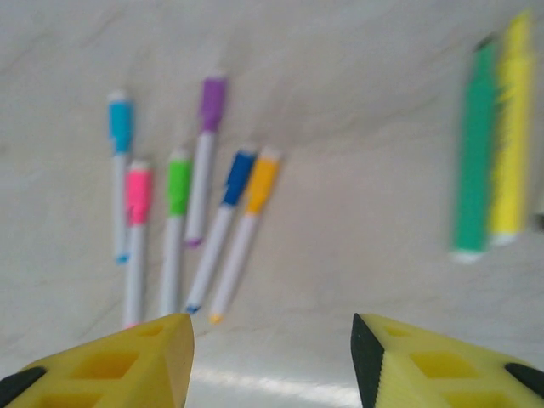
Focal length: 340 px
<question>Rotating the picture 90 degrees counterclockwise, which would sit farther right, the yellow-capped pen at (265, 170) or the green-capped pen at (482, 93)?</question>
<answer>the yellow-capped pen</answer>
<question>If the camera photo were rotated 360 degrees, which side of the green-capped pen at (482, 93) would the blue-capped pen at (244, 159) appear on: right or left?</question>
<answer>left</answer>
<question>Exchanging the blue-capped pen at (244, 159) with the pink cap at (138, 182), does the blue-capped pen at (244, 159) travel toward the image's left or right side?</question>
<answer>left</answer>
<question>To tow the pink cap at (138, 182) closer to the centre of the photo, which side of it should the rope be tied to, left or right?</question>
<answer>right</answer>
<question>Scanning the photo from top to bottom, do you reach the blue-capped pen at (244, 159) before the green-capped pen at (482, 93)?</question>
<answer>no</answer>
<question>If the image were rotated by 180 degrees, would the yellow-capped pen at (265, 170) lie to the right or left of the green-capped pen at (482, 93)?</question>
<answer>right</answer>
